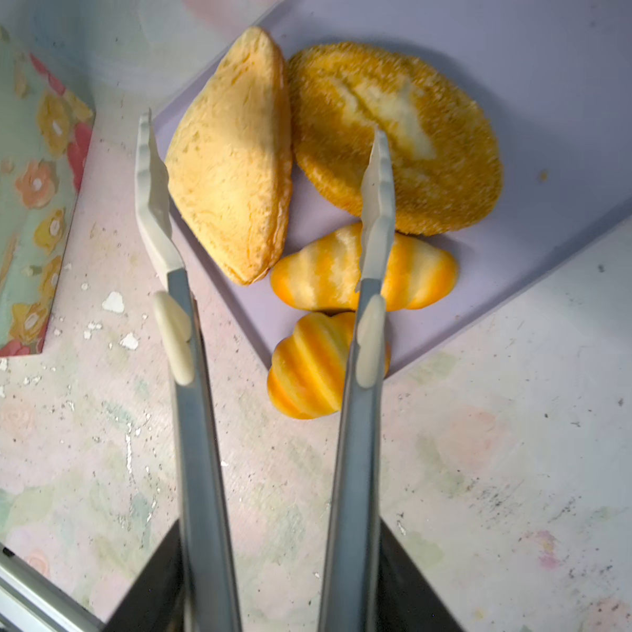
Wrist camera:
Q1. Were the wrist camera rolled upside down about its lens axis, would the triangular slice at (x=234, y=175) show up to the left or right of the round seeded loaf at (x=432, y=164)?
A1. right

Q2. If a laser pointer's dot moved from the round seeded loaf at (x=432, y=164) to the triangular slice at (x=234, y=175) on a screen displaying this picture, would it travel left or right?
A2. left

